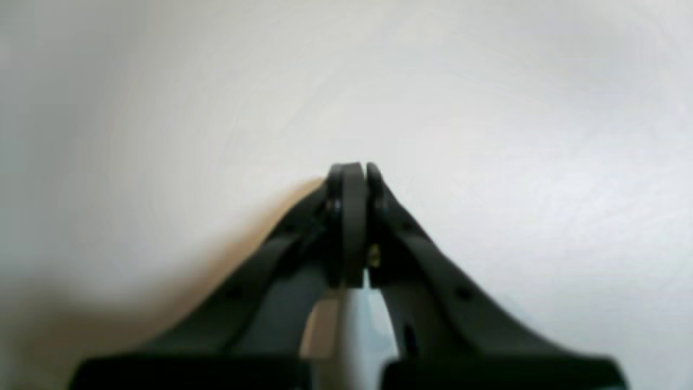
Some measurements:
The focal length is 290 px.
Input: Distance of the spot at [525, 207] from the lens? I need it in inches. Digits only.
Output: 4.8
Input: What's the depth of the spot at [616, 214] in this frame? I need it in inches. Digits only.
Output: 4.7
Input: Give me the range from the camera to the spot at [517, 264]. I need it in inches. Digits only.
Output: 4.7
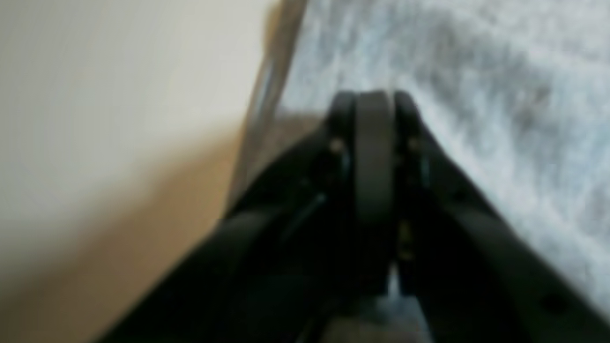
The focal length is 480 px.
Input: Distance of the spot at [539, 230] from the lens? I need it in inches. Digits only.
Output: 4.5
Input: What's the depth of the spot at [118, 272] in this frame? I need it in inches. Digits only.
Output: 4.7
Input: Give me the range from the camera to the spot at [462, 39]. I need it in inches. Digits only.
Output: 5.3
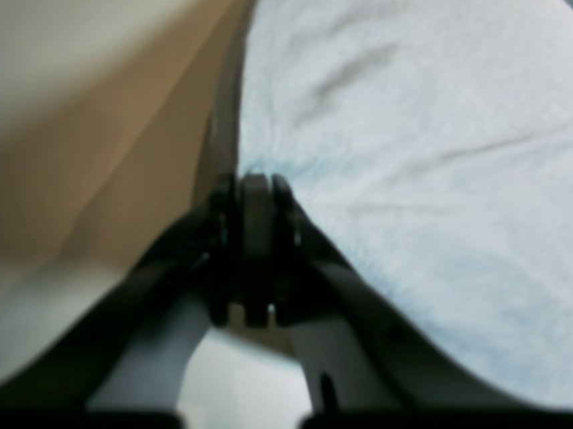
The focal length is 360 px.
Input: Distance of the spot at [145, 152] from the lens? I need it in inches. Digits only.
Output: 7.4
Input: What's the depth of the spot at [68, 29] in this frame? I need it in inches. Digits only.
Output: 7.5
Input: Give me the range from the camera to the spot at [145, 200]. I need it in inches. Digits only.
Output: 7.1
